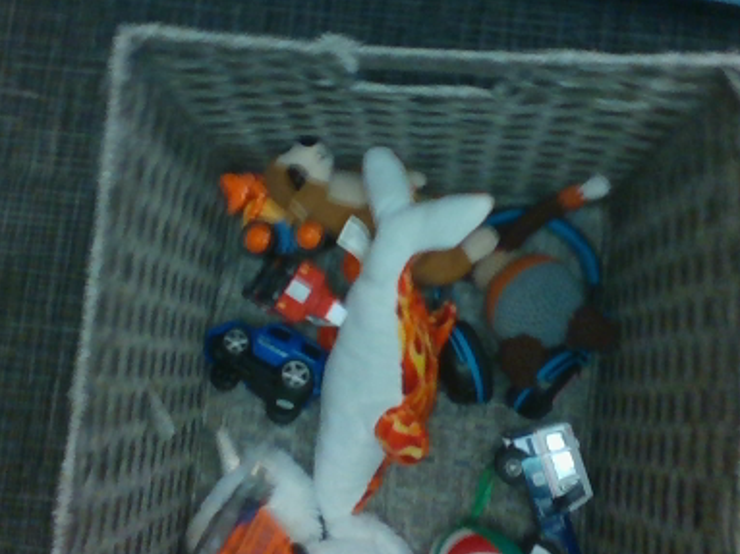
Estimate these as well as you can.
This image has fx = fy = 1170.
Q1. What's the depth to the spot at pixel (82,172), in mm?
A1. Somewhere near 1000 millimeters.

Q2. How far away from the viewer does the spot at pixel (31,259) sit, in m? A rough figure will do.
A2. The depth is 1.00 meters.

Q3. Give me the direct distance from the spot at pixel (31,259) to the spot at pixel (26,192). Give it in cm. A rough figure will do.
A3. Straight line: 6 centimeters.

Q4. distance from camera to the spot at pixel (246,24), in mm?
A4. 1003 millimeters.

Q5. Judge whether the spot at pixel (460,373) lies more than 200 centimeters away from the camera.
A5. no

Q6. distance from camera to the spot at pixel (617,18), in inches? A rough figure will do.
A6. 39 inches, roughly.

